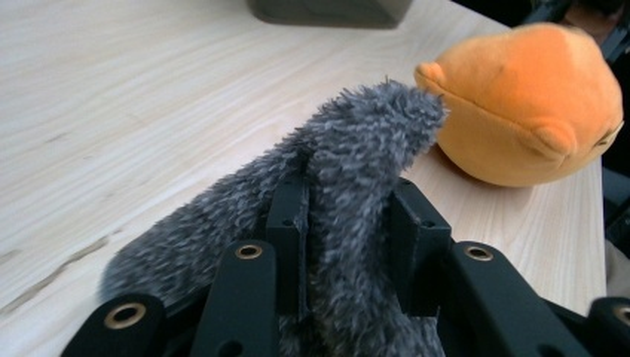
| camera range to point (115,308) | 0.056 meters |
| distance between point (164,98) and point (115,308) | 0.220 meters |
| camera-nearest of point (601,116) and point (164,98) | Point (601,116) |
